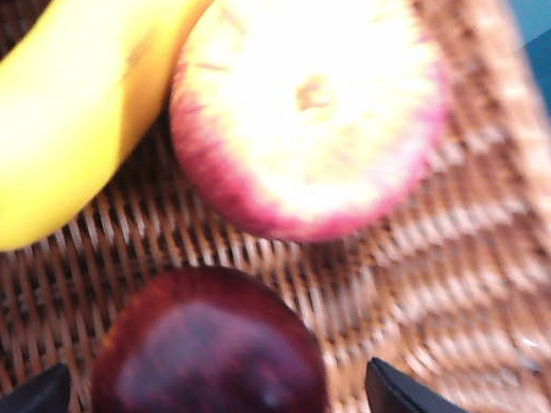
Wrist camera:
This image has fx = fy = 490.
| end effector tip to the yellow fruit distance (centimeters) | 7.1 |
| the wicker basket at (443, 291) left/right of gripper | right |
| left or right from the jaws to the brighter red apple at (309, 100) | right |
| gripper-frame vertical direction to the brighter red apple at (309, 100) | up |
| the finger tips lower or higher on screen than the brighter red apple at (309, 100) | lower |
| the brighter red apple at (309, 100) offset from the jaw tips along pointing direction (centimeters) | 1.3 |
